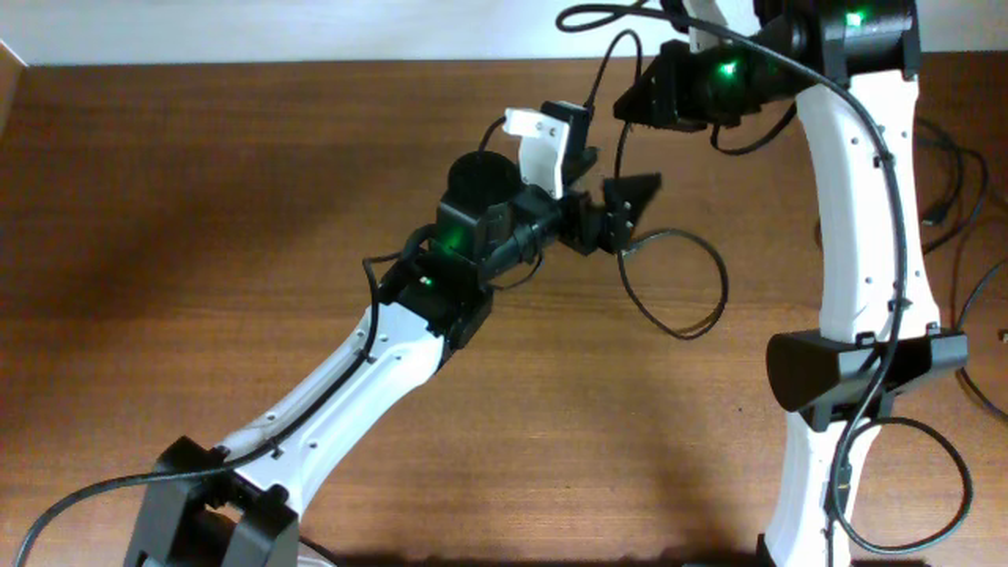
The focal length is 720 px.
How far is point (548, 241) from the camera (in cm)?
64.4
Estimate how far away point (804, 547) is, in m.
0.639
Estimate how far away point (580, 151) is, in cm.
71.9
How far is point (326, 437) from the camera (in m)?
0.466
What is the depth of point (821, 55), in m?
0.470
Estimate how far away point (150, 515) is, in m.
0.434
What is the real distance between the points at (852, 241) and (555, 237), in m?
0.249
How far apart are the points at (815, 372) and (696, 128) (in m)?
0.252
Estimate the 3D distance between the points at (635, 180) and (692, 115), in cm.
7.2
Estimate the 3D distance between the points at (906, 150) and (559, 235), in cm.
28.1
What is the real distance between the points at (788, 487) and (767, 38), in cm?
38.3
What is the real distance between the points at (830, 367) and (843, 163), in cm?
13.8
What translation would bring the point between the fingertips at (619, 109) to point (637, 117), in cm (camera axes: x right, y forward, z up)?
1.2, -2.6, -1.4
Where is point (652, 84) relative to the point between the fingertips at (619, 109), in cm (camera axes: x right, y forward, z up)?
2.5, -3.5, 1.5
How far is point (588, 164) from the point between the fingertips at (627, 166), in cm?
4.7
